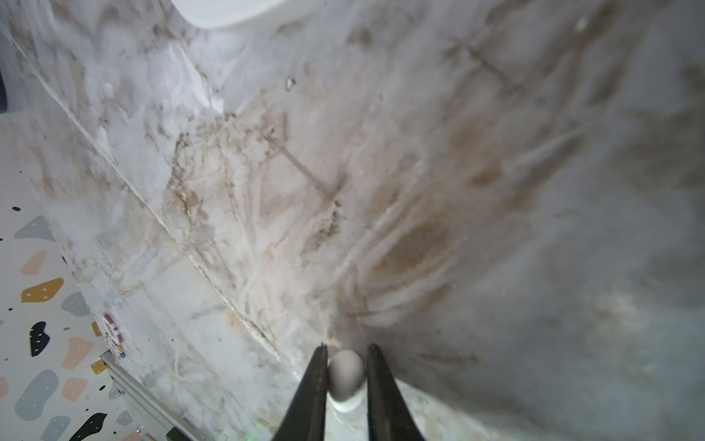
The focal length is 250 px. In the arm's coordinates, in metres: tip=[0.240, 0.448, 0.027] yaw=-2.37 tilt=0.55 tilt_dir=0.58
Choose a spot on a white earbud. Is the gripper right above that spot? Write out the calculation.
White earbud: at (346, 376)
Spot straight below the gripper: (348, 359)
Error right in the image ≈ 0.001 m
Error up in the image ≈ -0.003 m
Image right, in the arm's axes = (cos(yaw), sin(yaw)) = (cos(-2.37), sin(-2.37)) = (-0.717, -0.697)
Image up, in the arm's axes = (-sin(yaw), cos(yaw)) = (0.697, -0.717)
Move = error right × image right + error up × image up = 0.001 × (-0.717, -0.697) + (-0.003) × (0.697, -0.717) = (-0.003, 0.001) m
Target = tip + move = (0.240, 0.448) + (-0.003, 0.001) = (0.237, 0.449) m
Length of the move = √((-0.003)² + 0.001²) = 0.003 m
Lined up (within 0.02 m)? 0.003 < 0.02, so yes
